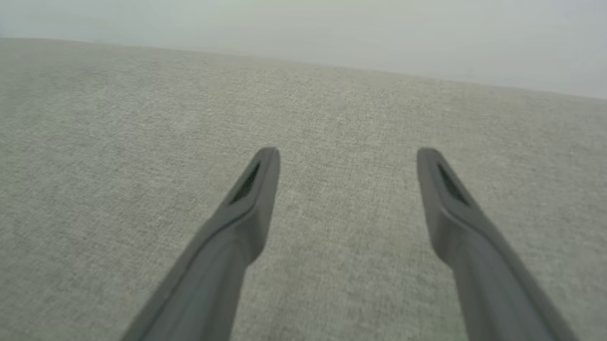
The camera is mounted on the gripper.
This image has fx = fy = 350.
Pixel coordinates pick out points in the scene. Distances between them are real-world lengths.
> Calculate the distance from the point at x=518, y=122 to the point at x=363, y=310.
approx 17.2 cm
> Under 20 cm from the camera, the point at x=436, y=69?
no
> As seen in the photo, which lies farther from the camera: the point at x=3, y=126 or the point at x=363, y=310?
the point at x=3, y=126
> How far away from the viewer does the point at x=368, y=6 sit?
The depth is 41.9 cm.
